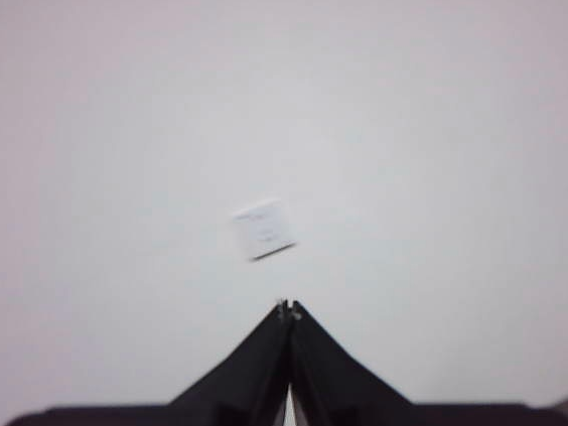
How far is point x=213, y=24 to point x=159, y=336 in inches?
about 22.3 in
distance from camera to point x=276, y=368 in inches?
about 4.0 in
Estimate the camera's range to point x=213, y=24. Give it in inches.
about 33.1 in
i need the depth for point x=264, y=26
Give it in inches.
about 33.4 in
